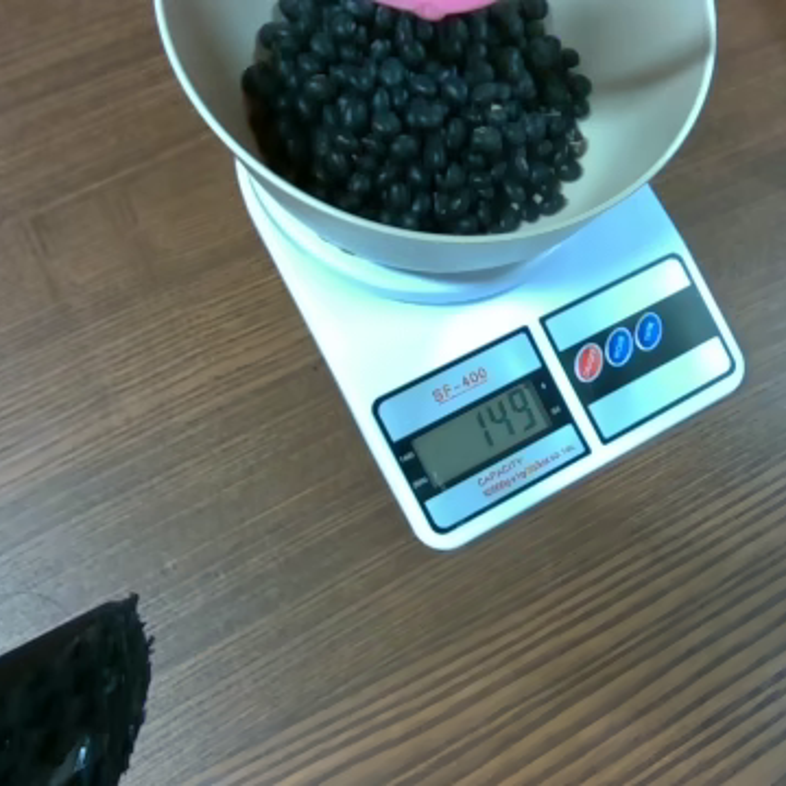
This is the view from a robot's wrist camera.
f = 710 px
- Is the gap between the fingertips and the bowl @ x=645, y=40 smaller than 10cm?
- no
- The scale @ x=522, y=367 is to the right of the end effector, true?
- yes
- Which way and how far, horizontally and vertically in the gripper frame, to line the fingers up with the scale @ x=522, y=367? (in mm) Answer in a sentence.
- The sideways and vertical offset from the gripper's axis to the scale @ x=522, y=367 is 11mm right and 39mm down.
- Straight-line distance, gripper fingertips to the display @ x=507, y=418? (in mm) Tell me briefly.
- Straight-line range from the fingertips to the display @ x=507, y=418: 178mm.
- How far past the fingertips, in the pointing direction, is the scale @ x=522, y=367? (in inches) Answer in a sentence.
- Measured along the approach axis, the fingertips are short of the scale @ x=522, y=367 by 7.1in.
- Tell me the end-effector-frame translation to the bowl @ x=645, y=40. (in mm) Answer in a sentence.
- The TCP reaches the bowl @ x=645, y=40 after a tool-frame translation of 54mm right, 75mm up and 214mm forward.
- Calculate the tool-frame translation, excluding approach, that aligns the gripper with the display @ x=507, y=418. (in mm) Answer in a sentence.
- To center the display @ x=507, y=418 on the tool axis, the gripper moves 5mm right and 55mm down.
